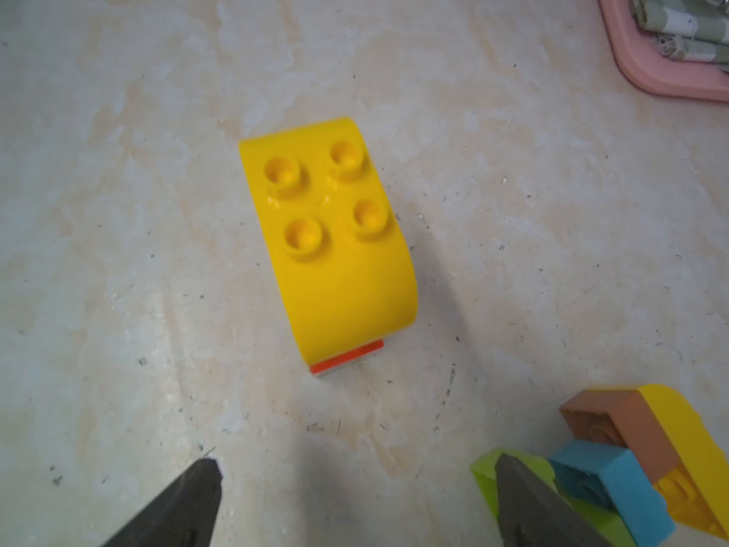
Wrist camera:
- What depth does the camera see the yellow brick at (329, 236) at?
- 0.074 m
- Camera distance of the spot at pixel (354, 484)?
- 0.137 m
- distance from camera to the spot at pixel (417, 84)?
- 0.217 m
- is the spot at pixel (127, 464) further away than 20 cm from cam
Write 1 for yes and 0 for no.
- 0
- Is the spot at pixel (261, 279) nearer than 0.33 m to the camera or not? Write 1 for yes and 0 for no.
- 1
